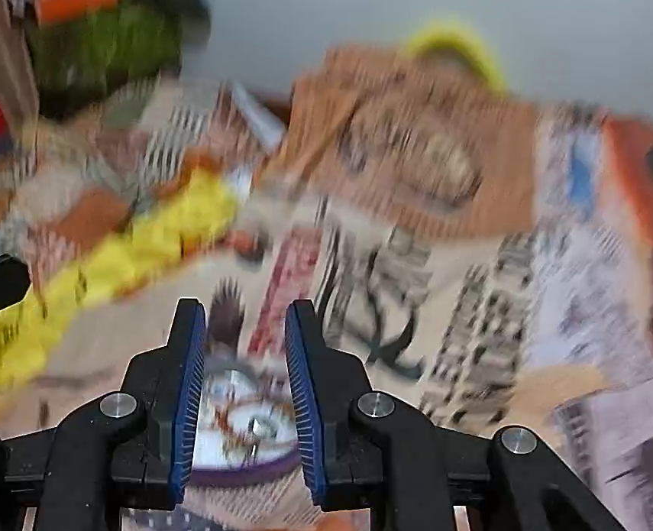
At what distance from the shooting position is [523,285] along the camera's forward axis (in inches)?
17.32

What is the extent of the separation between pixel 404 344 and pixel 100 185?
71.7 centimetres

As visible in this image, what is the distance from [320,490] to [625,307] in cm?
48.0

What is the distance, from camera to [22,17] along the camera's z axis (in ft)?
4.09

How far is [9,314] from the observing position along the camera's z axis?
1.844ft

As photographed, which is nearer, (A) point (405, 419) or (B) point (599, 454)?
(A) point (405, 419)

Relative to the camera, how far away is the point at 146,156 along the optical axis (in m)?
0.97

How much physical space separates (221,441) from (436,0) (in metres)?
1.38

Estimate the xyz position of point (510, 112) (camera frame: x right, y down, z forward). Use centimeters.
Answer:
(33.8, -25.6, 76.9)

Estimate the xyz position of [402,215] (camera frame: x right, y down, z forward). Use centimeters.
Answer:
(10.0, -6.3, 60.9)

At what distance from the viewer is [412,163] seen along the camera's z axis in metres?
0.64

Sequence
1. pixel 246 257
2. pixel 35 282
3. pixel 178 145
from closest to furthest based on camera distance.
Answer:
pixel 246 257, pixel 35 282, pixel 178 145

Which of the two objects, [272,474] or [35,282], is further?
[35,282]

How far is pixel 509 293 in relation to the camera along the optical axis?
0.43 metres

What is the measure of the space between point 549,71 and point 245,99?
0.94 m

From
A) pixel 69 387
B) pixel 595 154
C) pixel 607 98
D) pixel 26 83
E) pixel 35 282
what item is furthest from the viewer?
pixel 26 83

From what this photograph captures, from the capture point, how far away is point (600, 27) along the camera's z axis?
1094 mm

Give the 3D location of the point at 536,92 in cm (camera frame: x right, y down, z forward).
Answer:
(68.5, -51.0, 131.7)

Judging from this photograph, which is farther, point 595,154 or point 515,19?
point 515,19

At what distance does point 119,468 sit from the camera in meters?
0.07

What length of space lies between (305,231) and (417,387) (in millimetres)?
279

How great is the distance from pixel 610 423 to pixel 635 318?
17.1cm

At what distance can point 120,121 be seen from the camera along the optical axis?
105.0 cm
